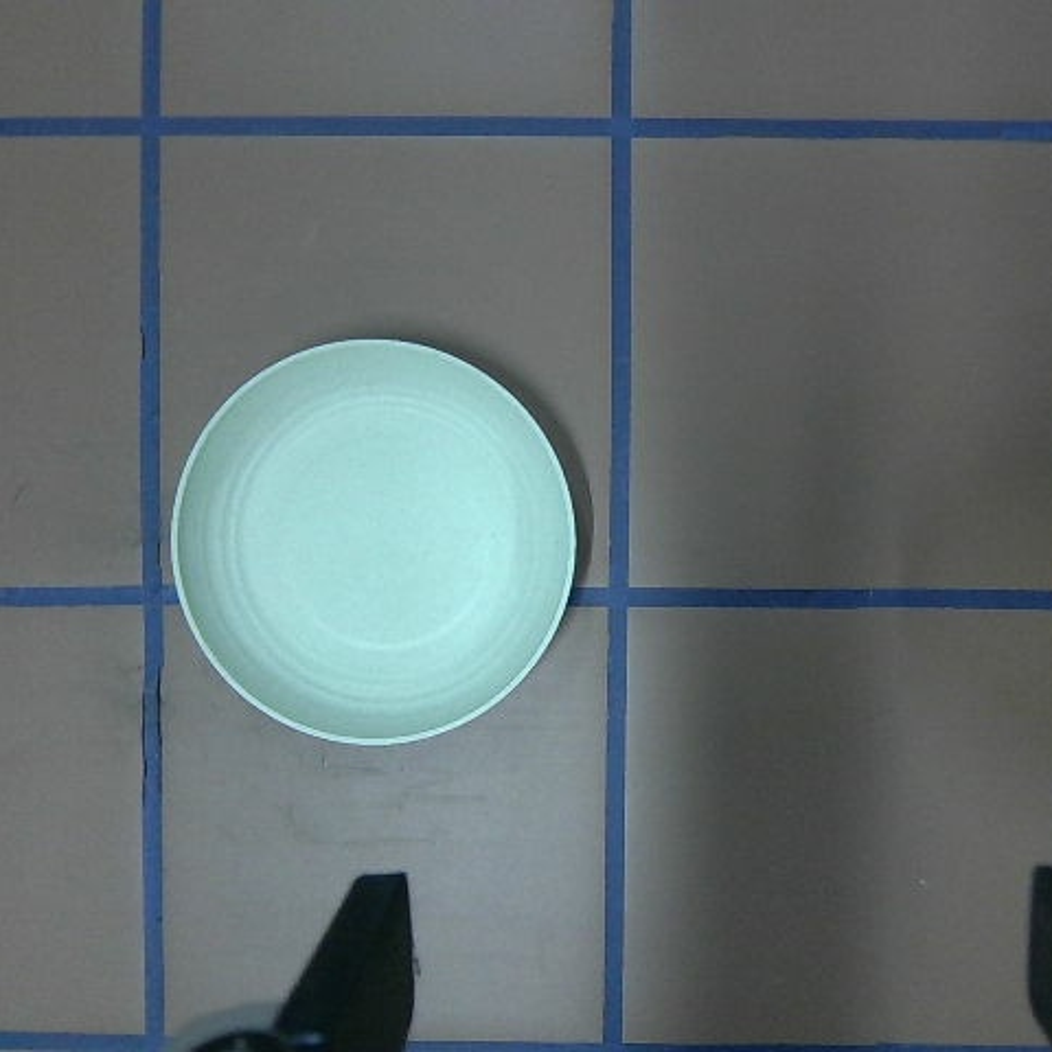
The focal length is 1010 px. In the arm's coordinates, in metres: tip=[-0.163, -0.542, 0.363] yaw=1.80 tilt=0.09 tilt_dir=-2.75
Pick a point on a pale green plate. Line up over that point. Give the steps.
Pale green plate: at (375, 542)
Going straight down, the gripper lands at: (670, 627)
Offset right in the image: about -0.150 m
Offset up in the image: about 0.046 m
Image right, in the arm's axes = (cos(yaw), sin(yaw)) = (cos(1.80), sin(1.80)) = (-0.227, 0.974)
Image up, in the arm's axes = (-sin(yaw), cos(yaw)) = (-0.974, -0.227)
Move = offset right * image right + offset up * image up = -0.150 * (-0.227, 0.974) + 0.046 * (-0.974, -0.227) = (-0.011, -0.157) m
Goal = tip + move = (-0.163, -0.542) + (-0.011, -0.157) = (-0.174, -0.699) m
Distance to move = sqrt((-0.011)^2 + (-0.157)^2) = 0.157 m
Lined up before the move (within 0.02 m)? 0.157 >= 0.02, so no
